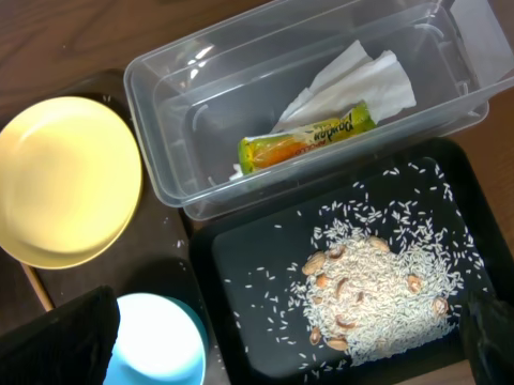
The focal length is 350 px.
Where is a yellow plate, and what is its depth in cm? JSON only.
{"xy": [60, 176], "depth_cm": 38.6}
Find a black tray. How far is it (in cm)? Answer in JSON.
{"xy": [241, 244], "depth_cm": 35.5}
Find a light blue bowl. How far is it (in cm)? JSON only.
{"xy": [161, 345], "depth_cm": 34.9}
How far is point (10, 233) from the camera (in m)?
0.376
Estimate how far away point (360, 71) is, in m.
0.333
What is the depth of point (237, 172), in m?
0.365
